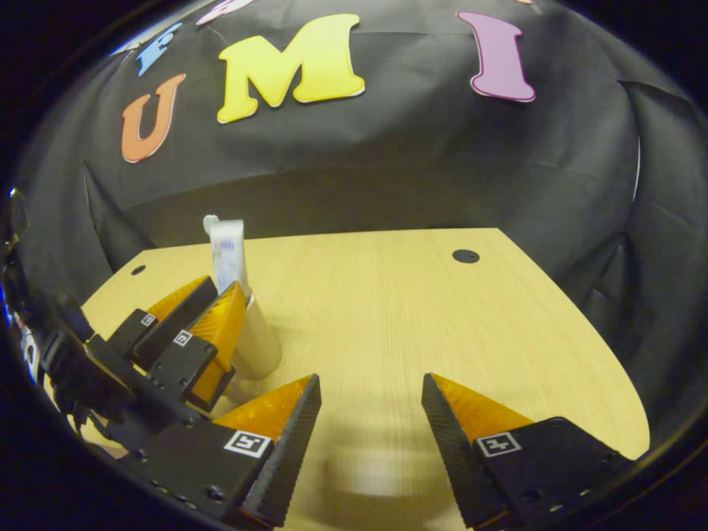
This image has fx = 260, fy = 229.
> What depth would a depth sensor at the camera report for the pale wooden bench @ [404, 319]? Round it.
The pale wooden bench @ [404, 319] sits about 12 inches away.
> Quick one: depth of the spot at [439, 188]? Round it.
Estimated at 20 inches.
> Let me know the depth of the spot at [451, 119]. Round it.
About 16 inches from the camera.
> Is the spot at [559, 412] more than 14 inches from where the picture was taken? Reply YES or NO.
NO
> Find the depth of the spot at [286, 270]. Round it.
Depth: 18 inches.
